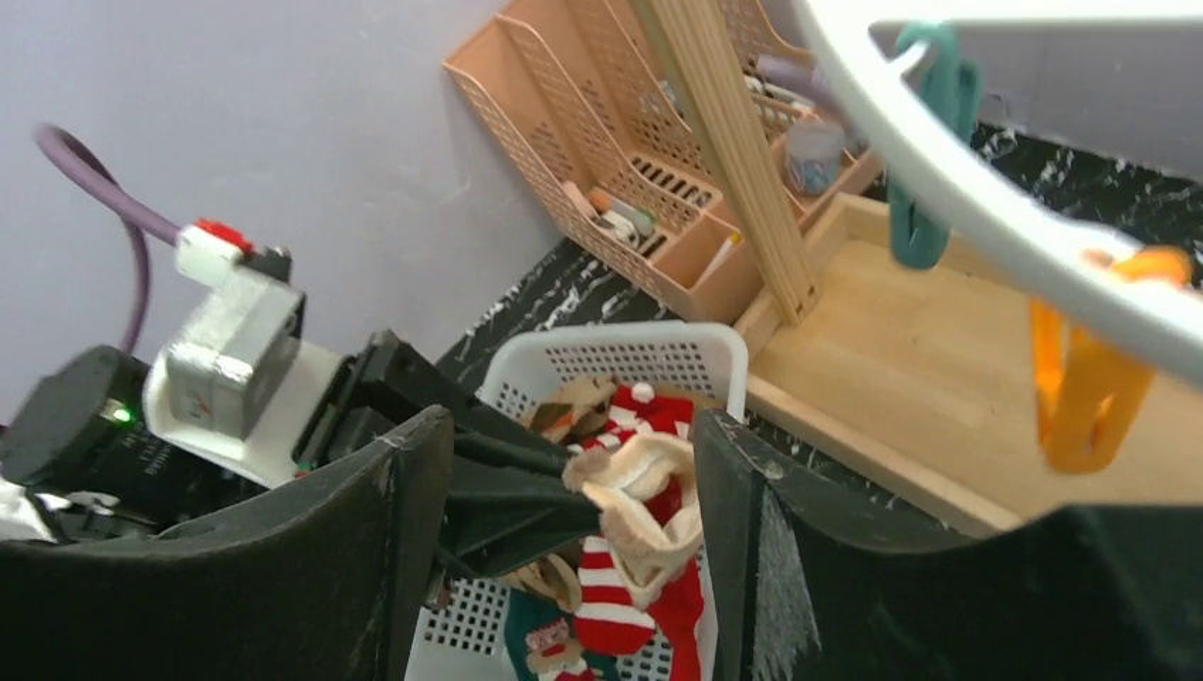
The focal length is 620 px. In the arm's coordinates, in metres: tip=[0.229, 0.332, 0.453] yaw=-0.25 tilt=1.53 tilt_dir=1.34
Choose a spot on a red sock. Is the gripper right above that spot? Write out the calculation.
Red sock: at (616, 630)
Spot straight below the gripper: below the picture
Gap right in the picture ≈ -0.164 m
Gap up in the picture ≈ 0.051 m
Picture right, in the arm's axes = (cos(yaw), sin(yaw)) = (cos(-0.25), sin(-0.25)) = (0.969, -0.247)
Picture up, in the arm's axes = (-sin(yaw), cos(yaw)) = (0.247, 0.969)
Move = gap right × picture right + gap up × picture up = -0.164 × (0.969, -0.247) + 0.051 × (0.247, 0.969) = (-0.146, 0.090) m
Goal = tip + move = (0.229, 0.332) + (-0.146, 0.090) = (0.083, 0.422) m
Distance to move = √((-0.146)² + 0.090²) = 0.172 m
Lined up (within 0.02 m)? 0.172 ≥ 0.02, so no
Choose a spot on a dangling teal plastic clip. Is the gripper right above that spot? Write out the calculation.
Dangling teal plastic clip: at (912, 227)
Spot straight below the gripper: below the picture
Gap right in the picture ≈ 0.093 m
Gap up in the picture ≈ 0.053 m
Picture right, in the arm's axes = (cos(yaw), sin(yaw)) = (cos(-0.25), sin(-0.25)) = (0.969, -0.247)
Picture up, in the arm's axes = (-sin(yaw), cos(yaw)) = (0.247, 0.969)
Move = gap right × picture right + gap up × picture up = 0.093 × (0.969, -0.247) + 0.053 × (0.247, 0.969) = (0.103, 0.028) m
Goal = tip + move = (0.229, 0.332) + (0.103, 0.028) = (0.332, 0.360) m
Distance to move = √(0.103² + 0.028²) = 0.107 m
Lined up (within 0.02 m)? 0.107 ≥ 0.02, so no
